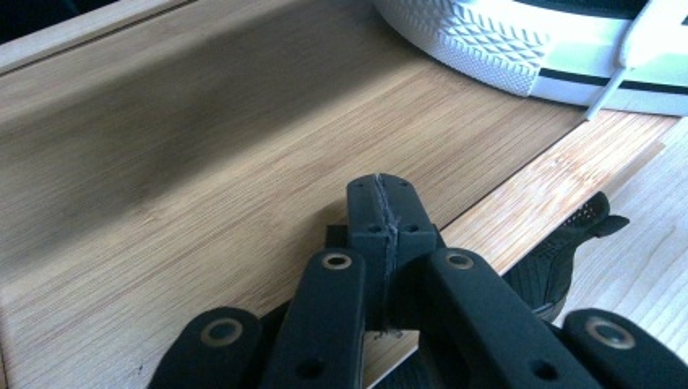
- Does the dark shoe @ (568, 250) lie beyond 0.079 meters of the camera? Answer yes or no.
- yes
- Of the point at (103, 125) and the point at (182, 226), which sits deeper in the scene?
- the point at (103, 125)
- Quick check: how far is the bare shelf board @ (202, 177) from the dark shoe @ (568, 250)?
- 0.185 meters
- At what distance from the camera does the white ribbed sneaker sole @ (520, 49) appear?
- 0.125 meters
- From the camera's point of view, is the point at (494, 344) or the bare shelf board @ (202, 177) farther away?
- the bare shelf board @ (202, 177)
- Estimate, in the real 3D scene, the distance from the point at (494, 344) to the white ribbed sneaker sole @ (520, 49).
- 0.113 meters
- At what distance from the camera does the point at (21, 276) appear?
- 0.112 meters
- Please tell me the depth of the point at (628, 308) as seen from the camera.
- 0.268 meters
